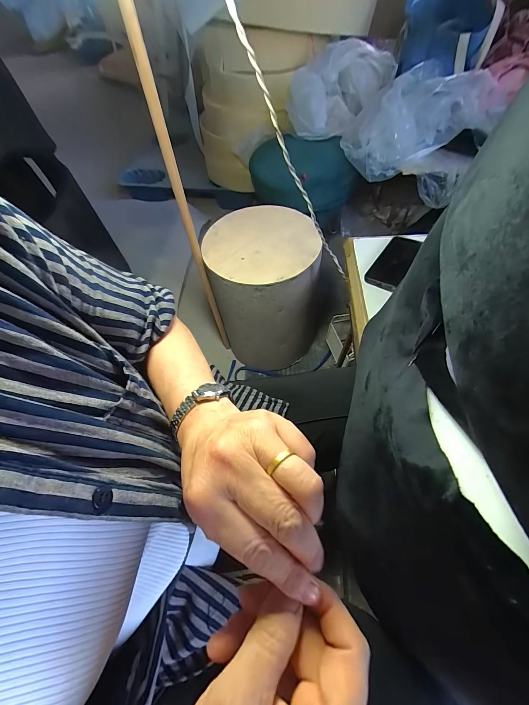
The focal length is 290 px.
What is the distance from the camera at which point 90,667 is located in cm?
16.6

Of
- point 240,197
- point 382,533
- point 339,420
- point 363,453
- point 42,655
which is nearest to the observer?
point 42,655

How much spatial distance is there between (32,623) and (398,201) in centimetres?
169.1

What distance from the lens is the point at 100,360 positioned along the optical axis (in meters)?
0.200

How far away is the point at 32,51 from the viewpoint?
152.9cm

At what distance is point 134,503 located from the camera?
6.86 inches

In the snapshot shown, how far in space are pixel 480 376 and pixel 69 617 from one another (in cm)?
25.2

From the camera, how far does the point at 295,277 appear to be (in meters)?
0.673

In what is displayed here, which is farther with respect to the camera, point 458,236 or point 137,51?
point 137,51

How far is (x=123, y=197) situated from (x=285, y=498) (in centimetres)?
168.7

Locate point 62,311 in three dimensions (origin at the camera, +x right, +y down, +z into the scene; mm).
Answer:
(-129, -26, 184)

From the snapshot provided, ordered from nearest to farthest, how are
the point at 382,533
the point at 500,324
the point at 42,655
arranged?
1. the point at 500,324
2. the point at 42,655
3. the point at 382,533

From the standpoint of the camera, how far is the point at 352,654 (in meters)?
0.133

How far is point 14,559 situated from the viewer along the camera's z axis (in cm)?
14.5

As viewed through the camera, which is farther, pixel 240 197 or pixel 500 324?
pixel 240 197

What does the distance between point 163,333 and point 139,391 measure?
9.9cm

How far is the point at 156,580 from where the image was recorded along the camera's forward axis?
0.261 m

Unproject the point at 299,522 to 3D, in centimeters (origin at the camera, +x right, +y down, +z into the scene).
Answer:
(1.7, 8.4, 14.2)

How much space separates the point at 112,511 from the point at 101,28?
2024mm

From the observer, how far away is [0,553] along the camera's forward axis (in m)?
0.139

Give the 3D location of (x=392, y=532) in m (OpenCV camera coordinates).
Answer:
(0.102, 0.144, 0.230)

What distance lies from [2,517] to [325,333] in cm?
102.1

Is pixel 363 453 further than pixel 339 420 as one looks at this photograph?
No
